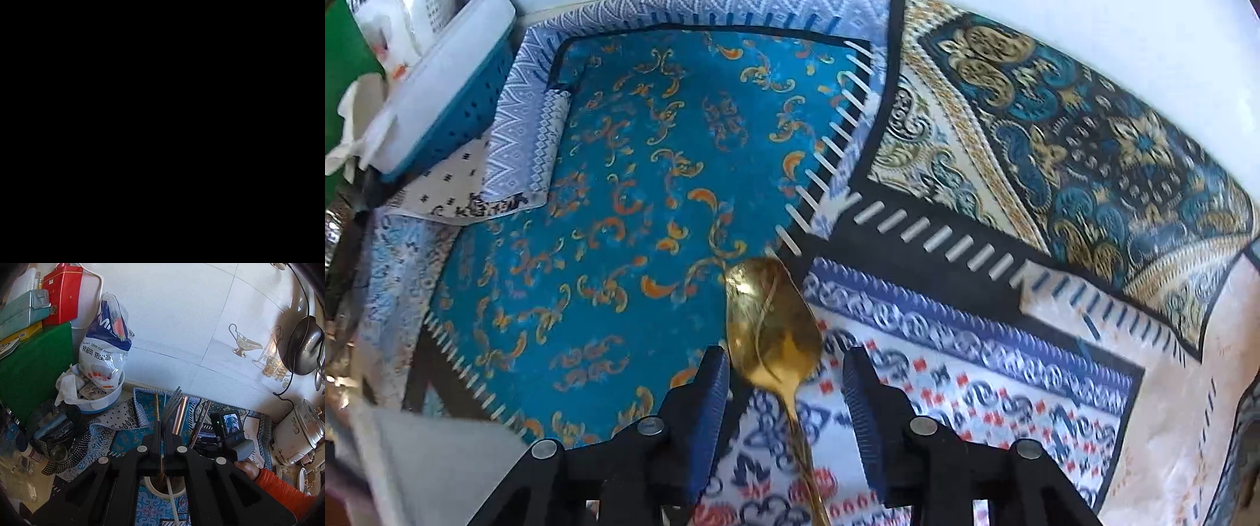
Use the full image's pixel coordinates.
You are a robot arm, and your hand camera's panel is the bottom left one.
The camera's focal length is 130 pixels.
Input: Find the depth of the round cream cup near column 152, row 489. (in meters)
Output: 0.169 meters
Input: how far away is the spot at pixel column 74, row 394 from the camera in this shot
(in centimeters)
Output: 24.6 centimeters
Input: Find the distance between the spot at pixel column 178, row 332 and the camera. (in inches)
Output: 11.8 inches
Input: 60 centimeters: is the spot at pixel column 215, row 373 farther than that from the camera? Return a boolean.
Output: False
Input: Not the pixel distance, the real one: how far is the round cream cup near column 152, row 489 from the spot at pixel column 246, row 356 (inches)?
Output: 16.2 inches
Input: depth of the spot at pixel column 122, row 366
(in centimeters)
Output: 29.4 centimeters
